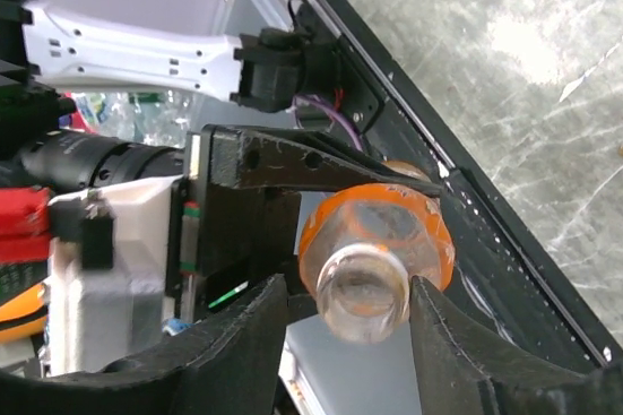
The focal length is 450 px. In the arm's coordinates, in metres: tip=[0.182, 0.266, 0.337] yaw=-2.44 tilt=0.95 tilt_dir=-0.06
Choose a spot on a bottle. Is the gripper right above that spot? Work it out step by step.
Bottle: pixel (374, 235)
Going straight down, the gripper lands at: (346, 285)
Error right in the image ≈ -0.009 m (measured parallel to the ground, though from here the point appears right of the landing spot)
Error up in the image ≈ 0.011 m
Image right, in the arm's axes = (cos(yaw), sin(yaw)) = (cos(-2.44), sin(-2.44)) = (-0.764, -0.645)
Image up, in the arm's axes = (-sin(yaw), cos(yaw)) = (0.645, -0.764)
Move = error right * image right + error up * image up = -0.009 * (-0.764, -0.645) + 0.011 * (0.645, -0.764) = (0.014, -0.003) m
New position = tip + move = (0.182, 0.266) + (0.014, -0.003) = (0.196, 0.263) m
Length of the move = sqrt(0.014^2 + (-0.003)^2) = 0.014 m
Lined up (within 0.02 m)? 0.014 < 0.02, so yes
